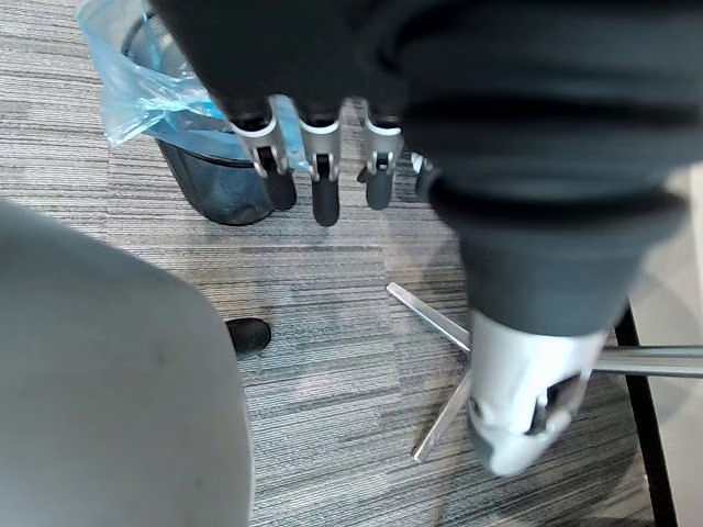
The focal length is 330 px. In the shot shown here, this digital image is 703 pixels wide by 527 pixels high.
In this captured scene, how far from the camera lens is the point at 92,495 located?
0.322 ft

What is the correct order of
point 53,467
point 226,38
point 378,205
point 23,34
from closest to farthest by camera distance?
point 226,38 → point 53,467 → point 378,205 → point 23,34

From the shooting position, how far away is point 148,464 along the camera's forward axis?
11.8cm

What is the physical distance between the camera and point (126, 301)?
5.55 inches

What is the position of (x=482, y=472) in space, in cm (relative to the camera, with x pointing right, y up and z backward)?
(23.1, -38.6, -64.0)

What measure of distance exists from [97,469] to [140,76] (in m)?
0.267

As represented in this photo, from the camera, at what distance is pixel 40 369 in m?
0.100

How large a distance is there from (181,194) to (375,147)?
52.0 centimetres

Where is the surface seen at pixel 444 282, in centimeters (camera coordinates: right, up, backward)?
(17.4, -2.2, -70.3)

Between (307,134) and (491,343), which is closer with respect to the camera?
(491,343)

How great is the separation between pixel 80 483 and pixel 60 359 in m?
0.038

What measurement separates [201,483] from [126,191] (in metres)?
0.544

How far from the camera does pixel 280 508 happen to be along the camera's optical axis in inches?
20.42

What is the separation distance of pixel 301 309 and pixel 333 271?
9.2cm

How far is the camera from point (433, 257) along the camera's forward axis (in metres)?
0.707

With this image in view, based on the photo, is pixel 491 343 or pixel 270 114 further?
pixel 270 114

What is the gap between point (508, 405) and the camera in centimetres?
7.0

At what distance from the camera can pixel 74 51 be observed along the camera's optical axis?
55.0 centimetres

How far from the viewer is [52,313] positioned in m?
0.111

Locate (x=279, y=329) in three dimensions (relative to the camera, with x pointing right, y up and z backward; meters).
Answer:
(-0.141, -0.099, -0.569)

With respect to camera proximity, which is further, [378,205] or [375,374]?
[375,374]

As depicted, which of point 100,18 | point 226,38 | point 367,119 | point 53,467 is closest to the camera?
point 226,38
